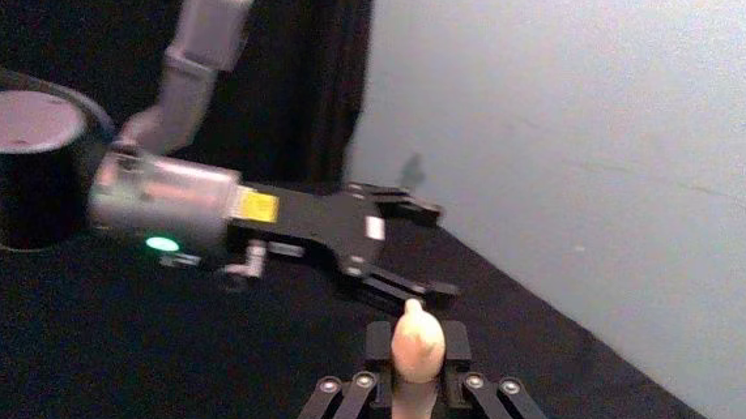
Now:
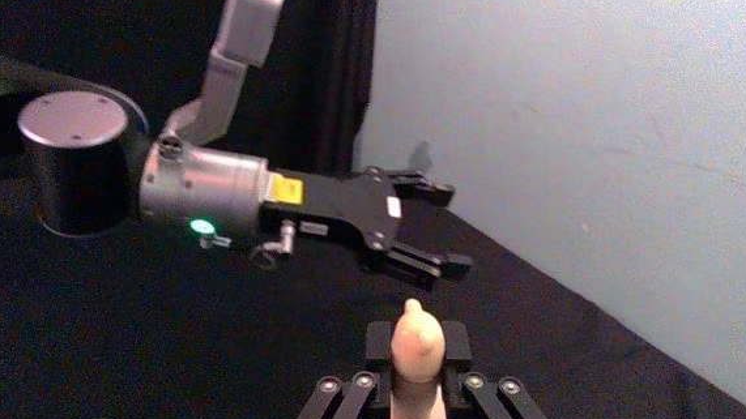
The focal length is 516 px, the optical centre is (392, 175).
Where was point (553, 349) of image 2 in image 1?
[543, 379]
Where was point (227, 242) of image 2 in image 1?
[196, 260]
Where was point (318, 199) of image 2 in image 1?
[292, 217]
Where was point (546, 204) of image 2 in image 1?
[541, 222]
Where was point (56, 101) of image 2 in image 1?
[3, 101]
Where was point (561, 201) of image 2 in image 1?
[556, 220]
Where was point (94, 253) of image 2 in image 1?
[60, 264]
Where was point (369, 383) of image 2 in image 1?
on the gripper
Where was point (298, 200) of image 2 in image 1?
[270, 218]
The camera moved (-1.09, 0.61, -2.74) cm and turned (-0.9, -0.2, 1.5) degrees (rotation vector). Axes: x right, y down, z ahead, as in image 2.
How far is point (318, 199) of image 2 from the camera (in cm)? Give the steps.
Same point in image 1: (292, 217)
Lens distortion: small
With the camera's turn undone = (292, 217) rotated by (0.9, 0.2, -1.5) degrees = (295, 211)
Shift in x = 295 - 318 = -23 px
Pixels from centre = 295 - 392 = -97 px
Depth = (focal length * move right - pixels from centre * move ahead) / shift = (516 * (-1.09) - (-97) * (-2.74)) / (-23) = (-562.44 - 265.78) / (-23) = -828.22 / (-23) = 36.0 cm
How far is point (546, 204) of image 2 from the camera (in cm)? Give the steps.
Same point in image 1: (541, 222)
Lens distortion: small
With the camera's turn undone = (541, 222) rotated by (0.9, 0.2, -1.5) degrees = (544, 210)
Shift in y = 210 - 204 = 6 px, too small to triangulate
Depth by eye ~ 61.4 cm
